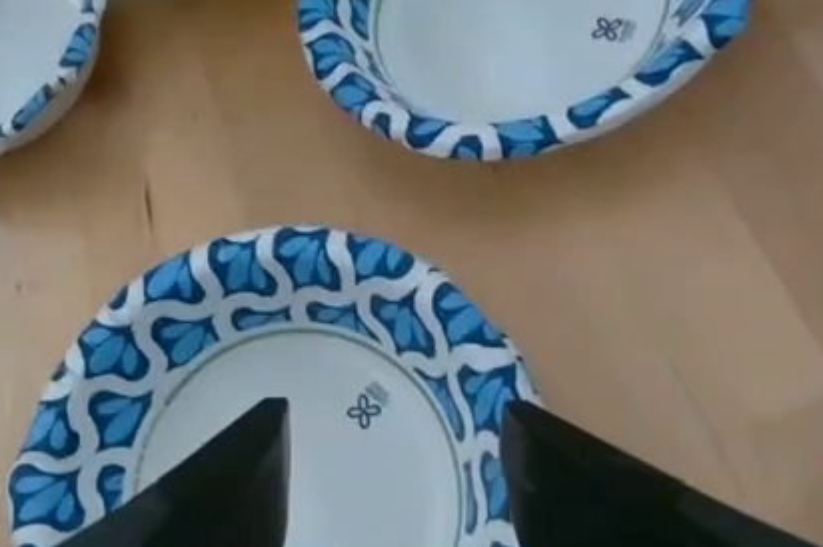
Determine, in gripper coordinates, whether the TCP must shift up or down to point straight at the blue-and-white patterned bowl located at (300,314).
down

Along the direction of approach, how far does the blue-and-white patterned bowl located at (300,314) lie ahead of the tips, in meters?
0.142

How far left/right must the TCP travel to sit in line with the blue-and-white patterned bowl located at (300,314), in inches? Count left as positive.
1.0

